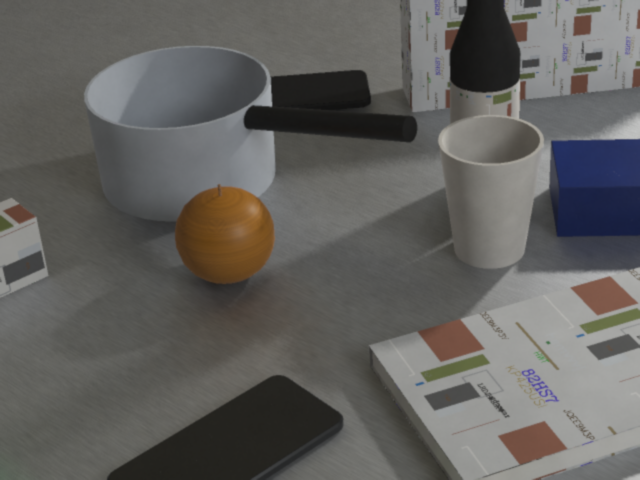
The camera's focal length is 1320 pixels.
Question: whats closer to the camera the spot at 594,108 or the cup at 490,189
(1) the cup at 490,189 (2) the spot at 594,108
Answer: 1

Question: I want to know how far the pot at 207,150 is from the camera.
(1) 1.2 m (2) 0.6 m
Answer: 1

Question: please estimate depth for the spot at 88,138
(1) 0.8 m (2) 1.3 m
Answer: 2

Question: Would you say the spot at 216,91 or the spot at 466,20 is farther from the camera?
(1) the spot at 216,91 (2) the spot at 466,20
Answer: 1

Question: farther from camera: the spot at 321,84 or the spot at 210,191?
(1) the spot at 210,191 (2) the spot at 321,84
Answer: 2

